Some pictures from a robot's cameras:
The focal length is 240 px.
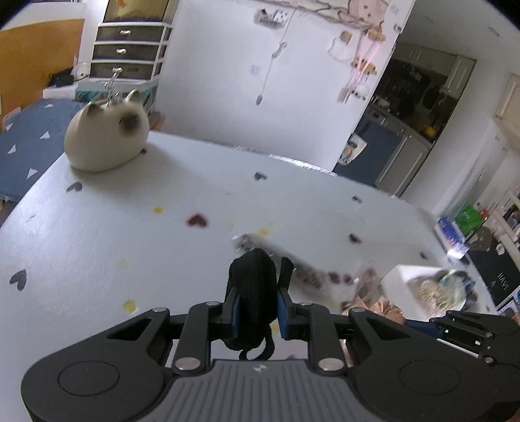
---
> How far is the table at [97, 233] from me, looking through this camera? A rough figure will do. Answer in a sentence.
Relative to the camera, the table at [97, 233] sits at a depth of 27 cm.
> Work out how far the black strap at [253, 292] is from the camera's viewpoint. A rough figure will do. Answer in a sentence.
The distance from the camera to the black strap at [253, 292] is 13 cm.
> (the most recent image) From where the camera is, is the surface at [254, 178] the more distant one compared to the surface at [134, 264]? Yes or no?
Yes
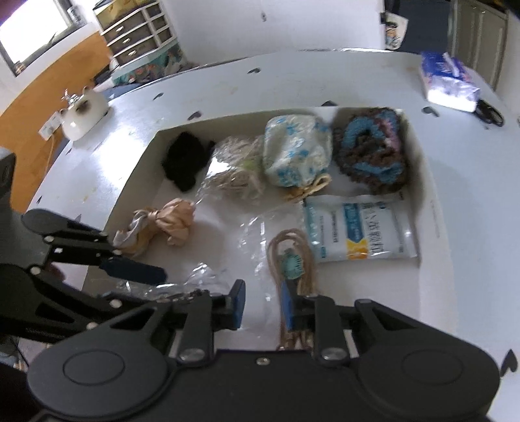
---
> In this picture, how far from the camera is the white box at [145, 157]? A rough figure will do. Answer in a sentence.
From the viewpoint of this photo, the white box at [145, 157] is 28 cm away.
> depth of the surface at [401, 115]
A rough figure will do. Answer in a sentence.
The estimated depth of the surface at [401, 115] from the camera is 21 cm.
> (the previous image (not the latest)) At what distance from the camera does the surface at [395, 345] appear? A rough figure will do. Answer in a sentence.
The surface at [395, 345] is at a depth of 6 cm.
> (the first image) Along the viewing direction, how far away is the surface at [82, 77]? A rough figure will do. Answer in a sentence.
Measured from the camera, the surface at [82, 77] is 70 cm away.
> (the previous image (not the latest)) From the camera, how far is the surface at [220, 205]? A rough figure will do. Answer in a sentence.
Along the camera's viewing axis, the surface at [220, 205] is 38 cm out.
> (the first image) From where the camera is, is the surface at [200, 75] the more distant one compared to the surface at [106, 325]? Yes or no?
Yes
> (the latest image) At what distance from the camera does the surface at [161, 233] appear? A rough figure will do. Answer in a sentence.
Looking through the camera, the surface at [161, 233] is about 26 cm away.
